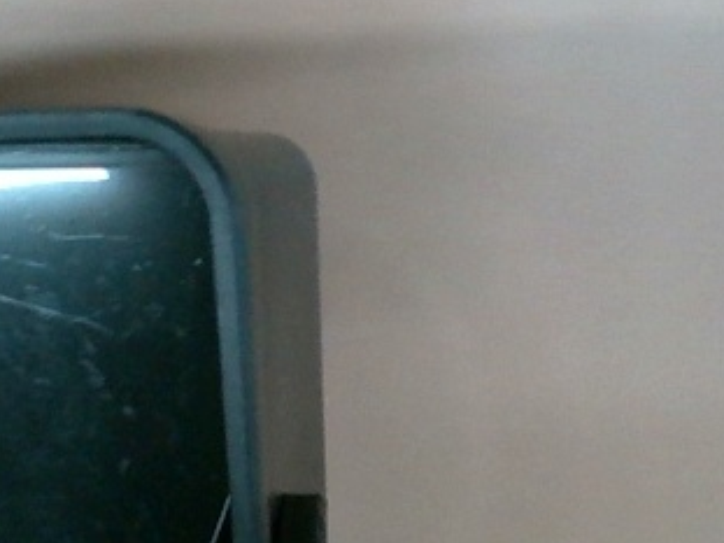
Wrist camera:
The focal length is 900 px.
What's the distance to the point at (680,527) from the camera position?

about 389 mm

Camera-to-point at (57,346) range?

about 238 mm

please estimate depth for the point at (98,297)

about 231 mm

